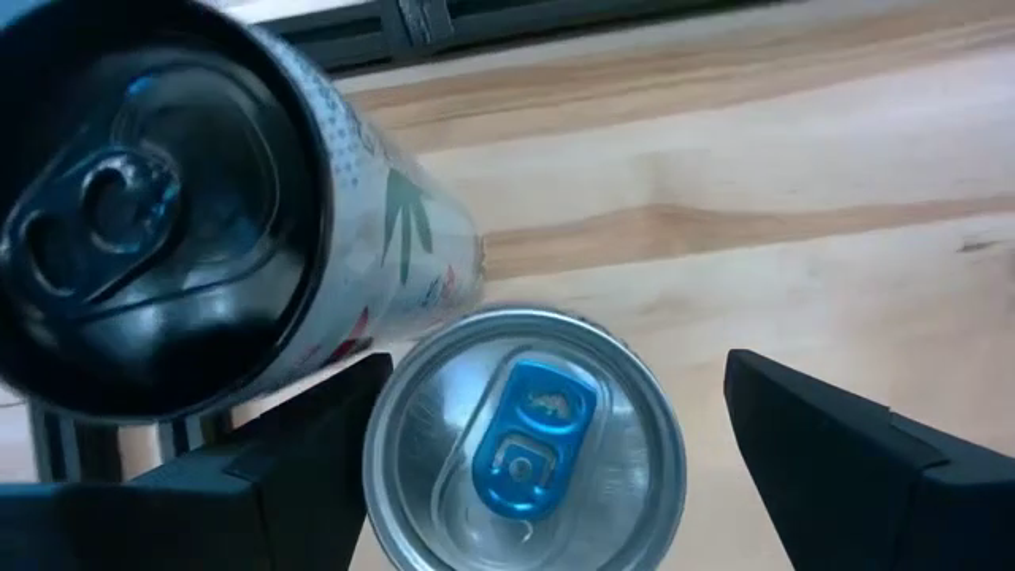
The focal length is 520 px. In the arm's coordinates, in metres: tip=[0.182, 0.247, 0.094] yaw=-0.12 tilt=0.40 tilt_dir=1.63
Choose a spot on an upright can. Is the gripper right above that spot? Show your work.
Upright can: at (524, 457)
Spot straight below the gripper: (558, 379)
Error right in the image: about -0.007 m
Error up in the image: about -0.010 m
Image right, in the arm's axes = (cos(yaw), sin(yaw)) = (cos(-0.12), sin(-0.12)) = (0.993, -0.120)
Image up, in the arm's axes = (-sin(yaw), cos(yaw)) = (0.120, 0.993)
Move = error right * image right + error up * image up = -0.007 * (0.993, -0.120) + (-0.010) * (0.120, 0.993) = (-0.008, -0.009) m
Goal = tip + move = (0.182, 0.247) + (-0.008, -0.009) = (0.174, 0.238) m
Length of the move = sqrt((-0.008)^2 + (-0.009)^2) = 0.012 m
Lined up (within 0.02 m)? 0.012 < 0.02, so yes
